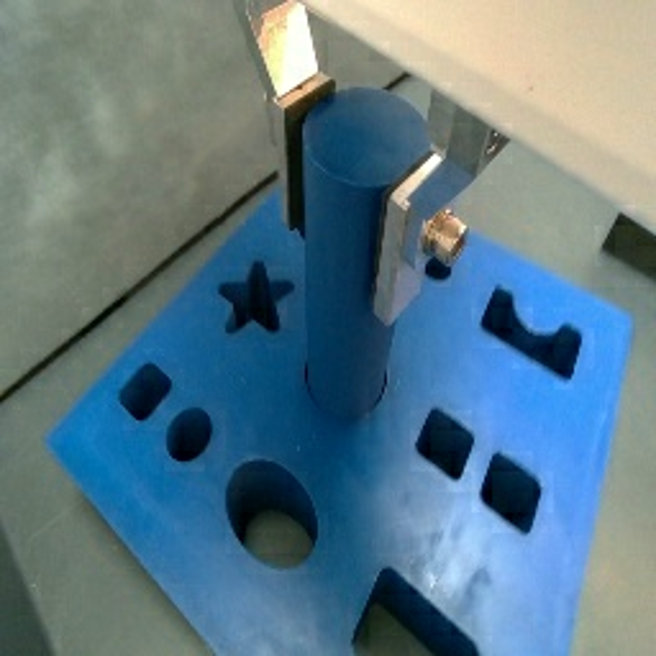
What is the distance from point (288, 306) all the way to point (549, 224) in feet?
0.816

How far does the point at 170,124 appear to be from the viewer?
13.16 inches

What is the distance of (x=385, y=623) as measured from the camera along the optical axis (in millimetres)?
197

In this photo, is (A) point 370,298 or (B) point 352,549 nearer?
(A) point 370,298

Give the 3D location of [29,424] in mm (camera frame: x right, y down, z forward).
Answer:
(-190, 46, 260)

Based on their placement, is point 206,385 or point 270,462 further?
point 206,385

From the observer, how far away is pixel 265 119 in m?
0.382

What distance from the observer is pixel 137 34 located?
0.319 meters

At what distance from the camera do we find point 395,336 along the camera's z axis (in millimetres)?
224

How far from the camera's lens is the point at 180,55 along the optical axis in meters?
0.338

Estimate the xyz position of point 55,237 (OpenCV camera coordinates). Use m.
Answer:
(-0.194, -0.051, 0.290)

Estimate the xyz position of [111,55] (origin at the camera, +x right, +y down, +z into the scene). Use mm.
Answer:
(-162, -161, 309)

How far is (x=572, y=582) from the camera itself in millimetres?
162

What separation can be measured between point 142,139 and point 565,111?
1.085 ft

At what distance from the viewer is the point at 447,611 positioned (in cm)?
15.8

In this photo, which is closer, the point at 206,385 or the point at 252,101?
the point at 206,385

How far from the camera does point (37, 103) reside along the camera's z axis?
0.284 m

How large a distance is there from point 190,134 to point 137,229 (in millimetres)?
78

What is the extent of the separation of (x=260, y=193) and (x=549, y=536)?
30.5 cm

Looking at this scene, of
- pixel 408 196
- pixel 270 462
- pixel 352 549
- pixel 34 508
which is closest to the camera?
pixel 408 196

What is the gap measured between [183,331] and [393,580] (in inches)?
5.81

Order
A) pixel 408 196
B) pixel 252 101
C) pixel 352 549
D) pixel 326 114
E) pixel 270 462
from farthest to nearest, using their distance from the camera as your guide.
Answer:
pixel 252 101 → pixel 270 462 → pixel 352 549 → pixel 326 114 → pixel 408 196
